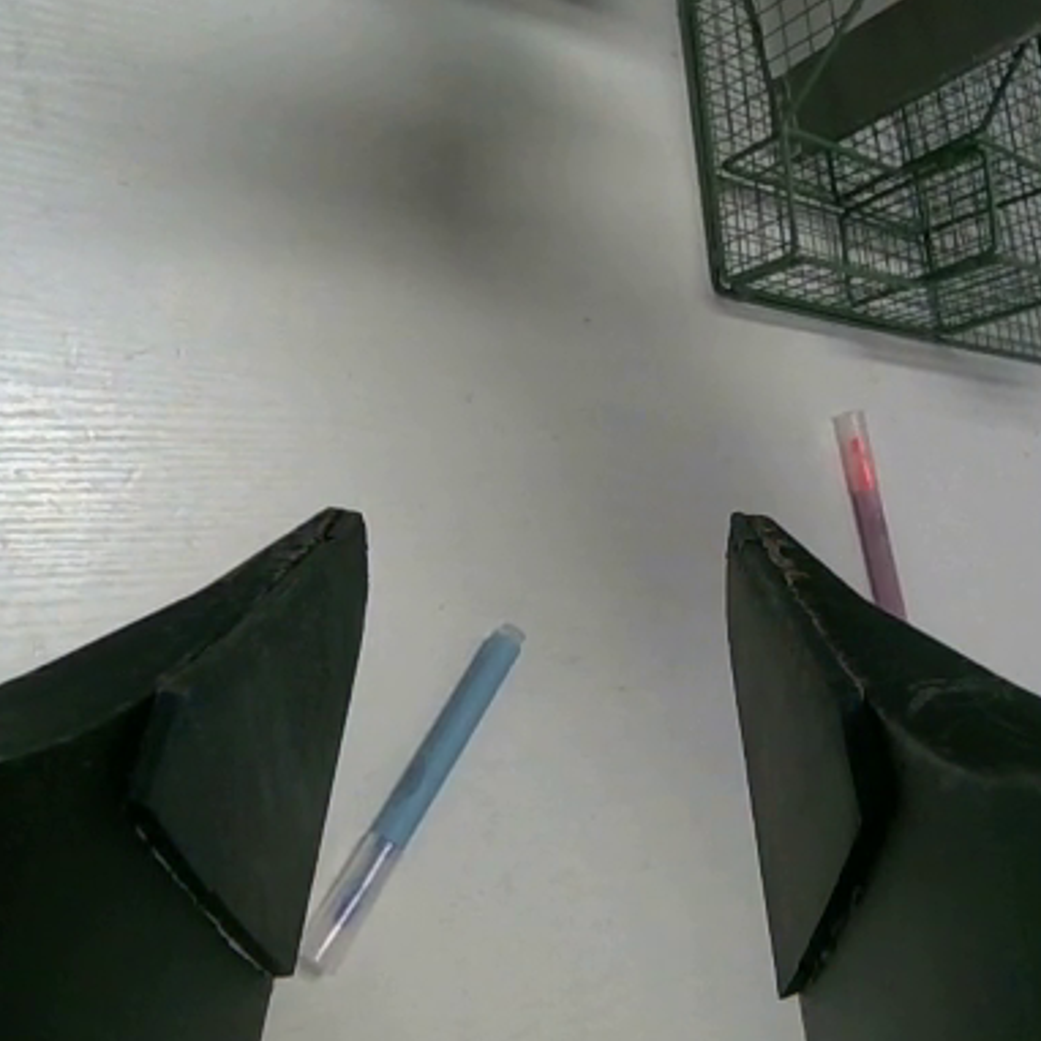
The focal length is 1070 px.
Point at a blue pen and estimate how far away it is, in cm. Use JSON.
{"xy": [344, 906], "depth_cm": 31.3}
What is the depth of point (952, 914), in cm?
6.0
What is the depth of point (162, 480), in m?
0.31
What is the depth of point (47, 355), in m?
0.30
